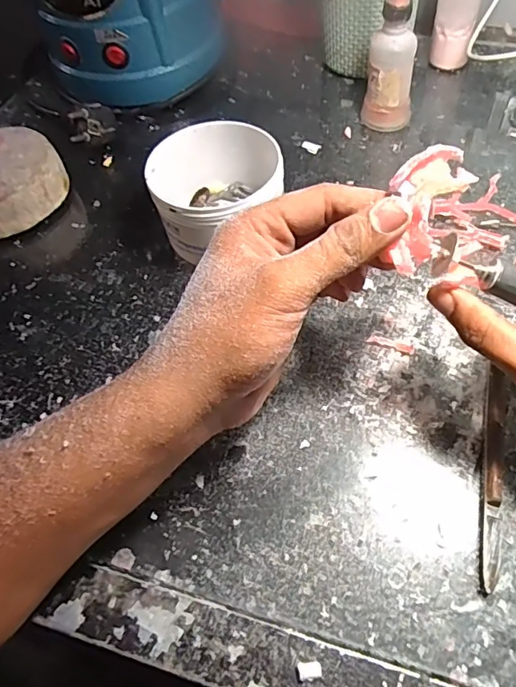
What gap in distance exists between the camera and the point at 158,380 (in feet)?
0.72

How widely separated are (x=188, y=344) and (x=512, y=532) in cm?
18.9

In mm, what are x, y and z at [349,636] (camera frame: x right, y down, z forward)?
(44, 140, 237)

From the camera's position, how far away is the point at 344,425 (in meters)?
0.29

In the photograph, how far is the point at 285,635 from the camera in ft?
0.79

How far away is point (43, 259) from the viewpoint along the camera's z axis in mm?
403

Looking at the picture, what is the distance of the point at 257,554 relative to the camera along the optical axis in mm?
261

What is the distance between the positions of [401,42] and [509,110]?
0.421 feet

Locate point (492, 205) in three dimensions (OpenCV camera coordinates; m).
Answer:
(0.180, -0.106, 0.372)

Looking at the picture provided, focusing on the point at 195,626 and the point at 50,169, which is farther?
the point at 50,169

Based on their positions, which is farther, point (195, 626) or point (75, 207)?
point (75, 207)

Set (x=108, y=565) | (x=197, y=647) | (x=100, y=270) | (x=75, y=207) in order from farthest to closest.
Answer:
(x=75, y=207) → (x=100, y=270) → (x=108, y=565) → (x=197, y=647)

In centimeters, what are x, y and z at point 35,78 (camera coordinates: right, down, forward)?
(-23.3, -28.0, 55.2)

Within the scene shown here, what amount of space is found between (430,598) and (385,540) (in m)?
0.03

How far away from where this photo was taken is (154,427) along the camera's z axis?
0.22 metres

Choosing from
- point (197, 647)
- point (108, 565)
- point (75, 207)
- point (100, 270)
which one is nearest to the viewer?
point (197, 647)

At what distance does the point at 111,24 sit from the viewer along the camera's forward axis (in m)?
0.43

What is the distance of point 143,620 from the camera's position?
0.25 metres

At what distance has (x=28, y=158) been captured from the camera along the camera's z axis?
408 millimetres

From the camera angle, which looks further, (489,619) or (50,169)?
(50,169)

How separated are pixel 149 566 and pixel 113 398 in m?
0.10

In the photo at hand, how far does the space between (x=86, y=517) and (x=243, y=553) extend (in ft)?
0.27

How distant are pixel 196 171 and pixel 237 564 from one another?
0.28 m
